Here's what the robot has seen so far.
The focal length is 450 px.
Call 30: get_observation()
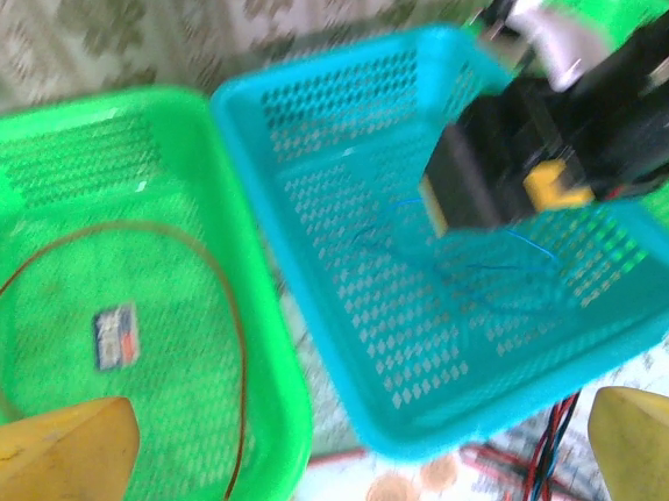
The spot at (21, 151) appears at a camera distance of 41 centimeters.
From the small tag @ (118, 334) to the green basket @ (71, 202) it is 16 centimeters.
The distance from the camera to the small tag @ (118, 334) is 39 centimeters.
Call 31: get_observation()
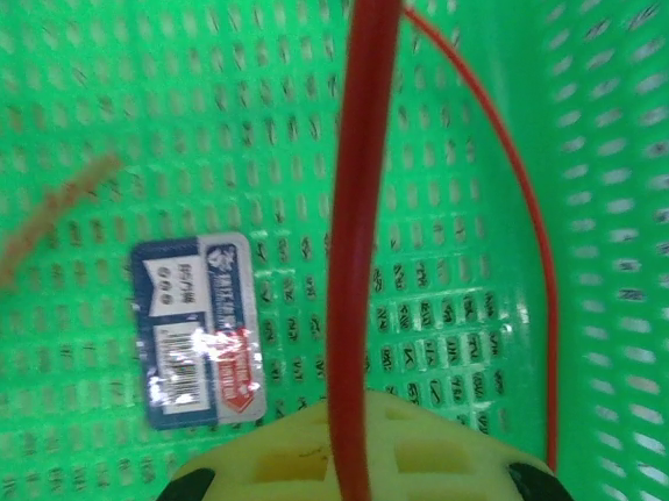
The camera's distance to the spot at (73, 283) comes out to 13 centimeters.
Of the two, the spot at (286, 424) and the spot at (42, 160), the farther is the spot at (42, 160).
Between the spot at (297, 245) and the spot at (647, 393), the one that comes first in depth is the spot at (647, 393).
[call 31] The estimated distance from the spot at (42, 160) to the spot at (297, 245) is 8 centimeters.
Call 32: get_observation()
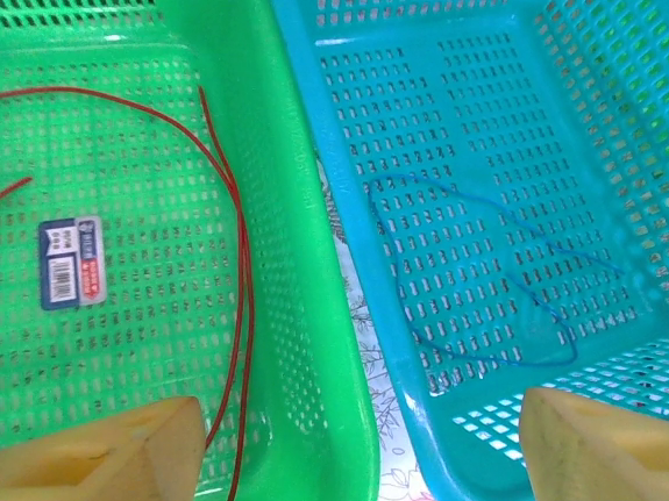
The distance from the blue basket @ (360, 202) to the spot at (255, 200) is 9 centimeters.
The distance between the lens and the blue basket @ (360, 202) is 20 centimeters.
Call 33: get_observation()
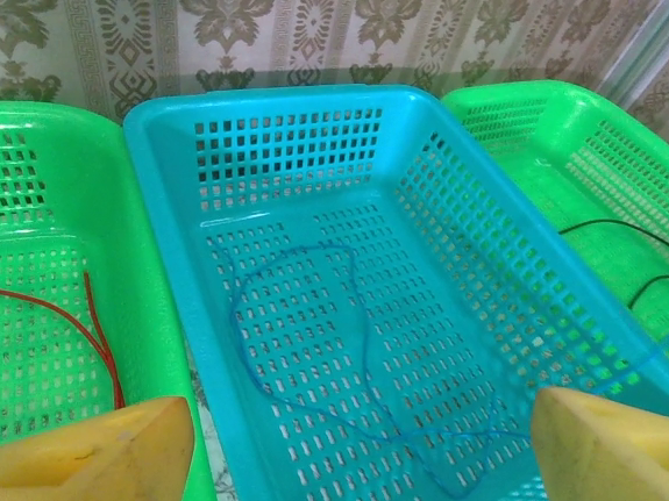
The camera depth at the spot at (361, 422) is 31 centimeters.
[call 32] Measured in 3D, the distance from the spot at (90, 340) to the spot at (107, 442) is 21 centimeters.
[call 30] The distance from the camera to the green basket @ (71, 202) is 46 centimeters.
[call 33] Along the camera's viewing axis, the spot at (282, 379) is 32 centimeters out.
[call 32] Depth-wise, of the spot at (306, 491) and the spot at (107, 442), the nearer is the spot at (107, 442).
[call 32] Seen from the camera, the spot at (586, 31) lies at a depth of 33 centimeters.
